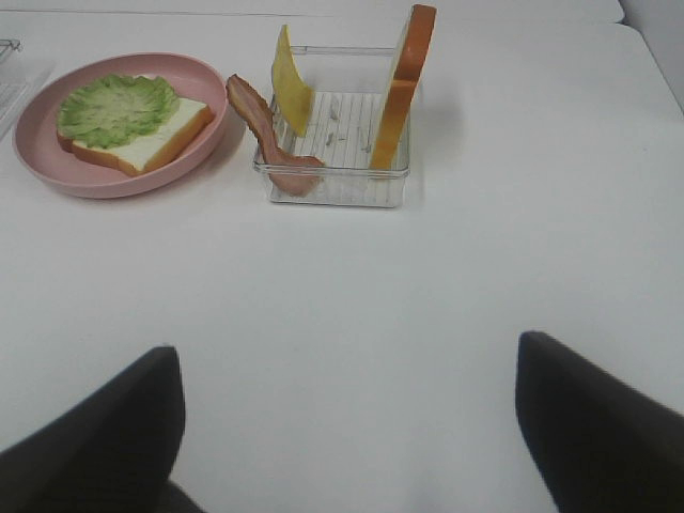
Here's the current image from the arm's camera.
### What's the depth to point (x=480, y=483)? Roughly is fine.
33 cm.

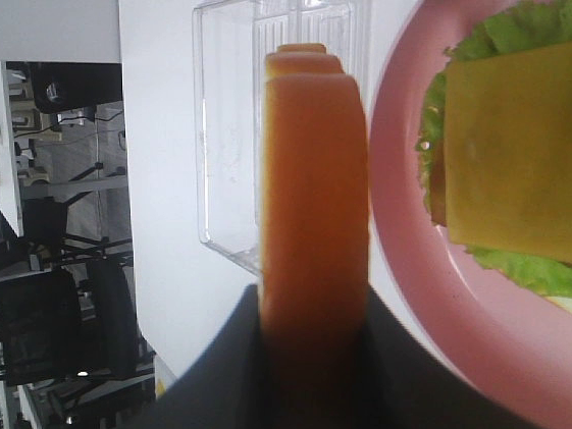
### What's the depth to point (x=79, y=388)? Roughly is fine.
226 cm.

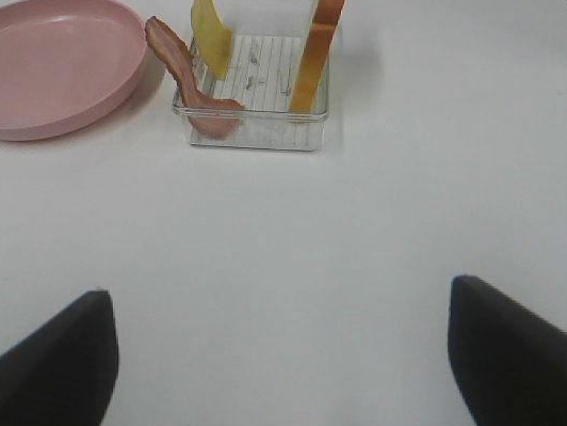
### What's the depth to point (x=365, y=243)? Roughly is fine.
42 cm.

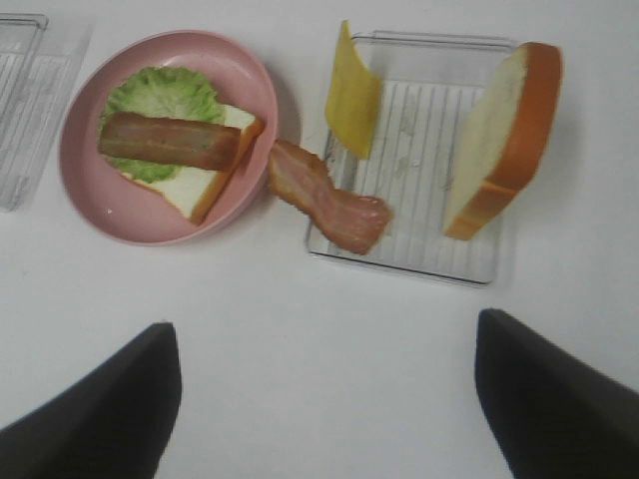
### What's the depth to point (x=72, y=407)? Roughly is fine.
8 cm.

